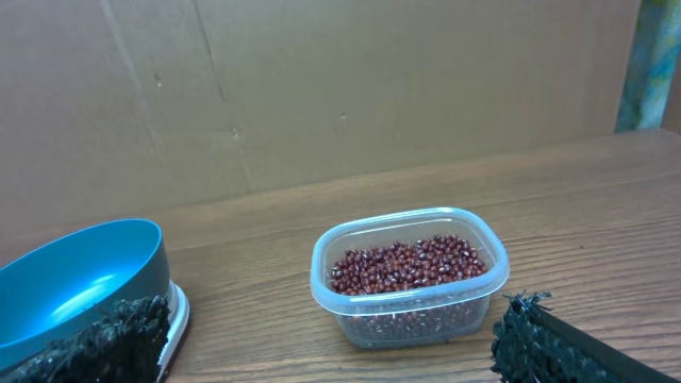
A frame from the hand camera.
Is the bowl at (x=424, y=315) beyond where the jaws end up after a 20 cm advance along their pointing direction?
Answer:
no
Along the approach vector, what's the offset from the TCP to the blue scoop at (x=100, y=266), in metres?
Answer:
0.239 m
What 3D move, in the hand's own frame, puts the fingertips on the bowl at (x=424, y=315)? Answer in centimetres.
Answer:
6.5 cm right; 12.5 cm down; 12.9 cm forward
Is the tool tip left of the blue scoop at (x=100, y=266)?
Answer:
no
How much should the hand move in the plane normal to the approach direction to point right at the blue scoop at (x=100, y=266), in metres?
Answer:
0.267 m left; 0.166 m down
